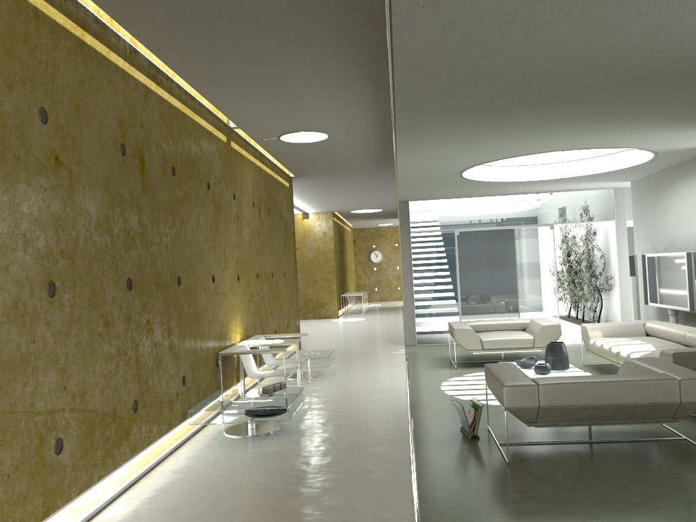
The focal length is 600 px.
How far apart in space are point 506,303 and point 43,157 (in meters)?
9.03

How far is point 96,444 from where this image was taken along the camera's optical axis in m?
3.86

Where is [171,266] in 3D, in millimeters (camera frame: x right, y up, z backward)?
(-1549, -45, -5294)

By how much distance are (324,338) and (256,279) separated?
203 inches

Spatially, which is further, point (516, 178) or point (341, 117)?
point (516, 178)

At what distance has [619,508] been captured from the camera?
3502 mm

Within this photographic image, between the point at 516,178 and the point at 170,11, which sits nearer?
the point at 170,11

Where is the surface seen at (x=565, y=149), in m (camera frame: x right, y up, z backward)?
(2.48, 1.26, -6.85)

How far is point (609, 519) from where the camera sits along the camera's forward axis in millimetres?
3363

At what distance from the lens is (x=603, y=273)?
11.7 meters

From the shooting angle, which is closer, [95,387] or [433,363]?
[95,387]

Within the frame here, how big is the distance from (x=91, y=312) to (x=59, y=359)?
457 millimetres

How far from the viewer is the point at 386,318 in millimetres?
17588

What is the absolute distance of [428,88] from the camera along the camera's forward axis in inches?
165

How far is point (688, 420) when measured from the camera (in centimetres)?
526

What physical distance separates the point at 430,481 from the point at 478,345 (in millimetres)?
4515

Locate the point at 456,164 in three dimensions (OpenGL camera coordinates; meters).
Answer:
(1.34, 1.19, -7.47)

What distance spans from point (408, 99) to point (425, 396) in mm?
3611

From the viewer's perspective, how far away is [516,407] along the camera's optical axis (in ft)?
14.3

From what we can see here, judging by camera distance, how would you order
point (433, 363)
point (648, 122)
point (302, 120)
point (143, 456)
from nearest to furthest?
point (143, 456) → point (648, 122) → point (302, 120) → point (433, 363)

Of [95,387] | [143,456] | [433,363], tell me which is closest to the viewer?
[95,387]

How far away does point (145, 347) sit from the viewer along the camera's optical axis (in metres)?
4.66

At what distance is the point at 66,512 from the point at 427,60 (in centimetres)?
343
